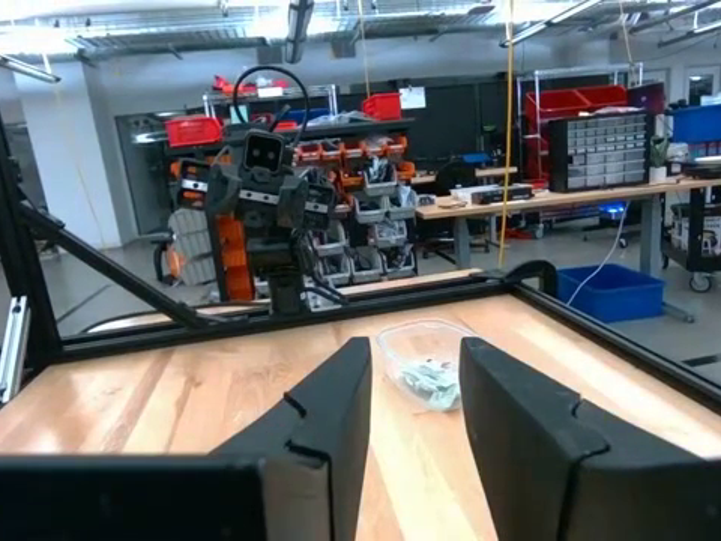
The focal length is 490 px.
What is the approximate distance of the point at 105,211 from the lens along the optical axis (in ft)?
16.965

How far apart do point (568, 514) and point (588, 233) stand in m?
5.255

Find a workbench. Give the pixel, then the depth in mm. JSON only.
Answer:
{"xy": [544, 203], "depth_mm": 2420}

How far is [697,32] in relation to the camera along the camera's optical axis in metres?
4.818

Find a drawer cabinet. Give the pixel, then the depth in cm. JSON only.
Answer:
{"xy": [604, 151], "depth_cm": 255.3}

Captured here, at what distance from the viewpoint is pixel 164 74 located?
5.130 meters

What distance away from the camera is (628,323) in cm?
264.0

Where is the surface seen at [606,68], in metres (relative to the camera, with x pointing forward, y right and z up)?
(4.815, 2.457, 2.022)

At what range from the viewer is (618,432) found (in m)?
0.063

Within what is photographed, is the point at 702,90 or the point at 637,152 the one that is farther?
the point at 702,90

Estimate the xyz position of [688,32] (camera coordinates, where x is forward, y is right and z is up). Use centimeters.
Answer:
(488.8, 334.9, 243.0)

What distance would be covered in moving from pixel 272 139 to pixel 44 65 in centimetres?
564.1

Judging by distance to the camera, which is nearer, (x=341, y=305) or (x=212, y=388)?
(x=212, y=388)

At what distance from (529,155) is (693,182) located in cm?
224.5

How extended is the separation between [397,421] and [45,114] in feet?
19.101

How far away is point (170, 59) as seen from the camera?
16.779 ft

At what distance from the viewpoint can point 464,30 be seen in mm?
4982

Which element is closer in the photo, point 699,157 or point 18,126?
point 699,157

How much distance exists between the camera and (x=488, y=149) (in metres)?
4.844
